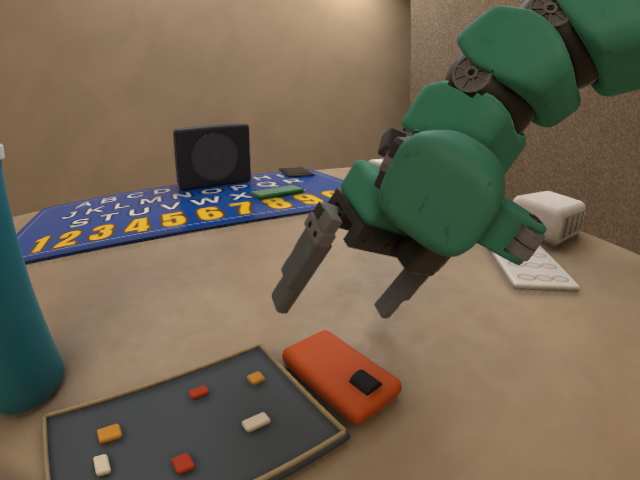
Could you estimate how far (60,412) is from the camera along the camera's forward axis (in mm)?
184

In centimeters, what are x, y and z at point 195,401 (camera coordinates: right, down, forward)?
(-9.8, 12.7, 22.7)

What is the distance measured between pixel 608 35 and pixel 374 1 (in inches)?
88.07

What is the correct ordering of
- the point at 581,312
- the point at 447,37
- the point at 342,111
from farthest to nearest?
the point at 342,111 → the point at 447,37 → the point at 581,312

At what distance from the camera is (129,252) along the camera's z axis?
1.669 ft

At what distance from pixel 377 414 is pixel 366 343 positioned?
90mm

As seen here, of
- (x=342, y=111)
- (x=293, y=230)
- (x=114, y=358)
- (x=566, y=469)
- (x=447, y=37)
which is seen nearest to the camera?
(x=566, y=469)

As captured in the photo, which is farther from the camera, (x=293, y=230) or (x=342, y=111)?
(x=342, y=111)

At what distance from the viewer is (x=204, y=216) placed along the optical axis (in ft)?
2.187

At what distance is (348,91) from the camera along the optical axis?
6.348 ft

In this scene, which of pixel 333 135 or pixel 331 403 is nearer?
pixel 331 403

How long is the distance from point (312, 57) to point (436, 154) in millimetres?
1900

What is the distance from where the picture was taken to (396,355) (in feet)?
0.970

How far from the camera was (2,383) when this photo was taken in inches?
6.38

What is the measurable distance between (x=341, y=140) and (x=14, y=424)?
2066 millimetres

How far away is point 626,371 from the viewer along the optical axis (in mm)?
224

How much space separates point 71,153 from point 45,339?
5.145 ft

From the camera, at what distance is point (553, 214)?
0.514 m

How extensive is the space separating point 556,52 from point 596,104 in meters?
1.326

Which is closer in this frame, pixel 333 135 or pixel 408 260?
pixel 408 260

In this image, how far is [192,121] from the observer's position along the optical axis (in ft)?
5.137

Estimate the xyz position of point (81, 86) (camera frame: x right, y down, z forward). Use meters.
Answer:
(-1.174, -0.756, 1.211)

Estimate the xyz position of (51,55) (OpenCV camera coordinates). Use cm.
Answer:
(-131.9, -90.7, 106.5)
